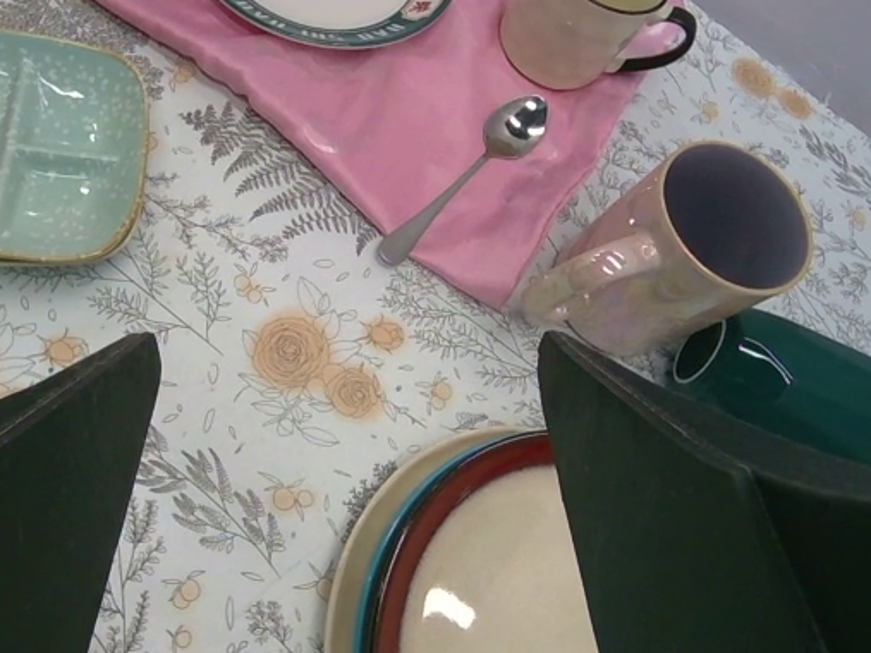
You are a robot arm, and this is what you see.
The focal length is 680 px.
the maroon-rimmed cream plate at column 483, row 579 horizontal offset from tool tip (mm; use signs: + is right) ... 61
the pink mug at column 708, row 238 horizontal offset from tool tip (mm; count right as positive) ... 182
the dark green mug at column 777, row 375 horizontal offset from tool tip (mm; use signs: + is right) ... 226
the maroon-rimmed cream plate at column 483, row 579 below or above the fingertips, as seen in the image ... below
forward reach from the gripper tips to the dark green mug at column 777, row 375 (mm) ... 102
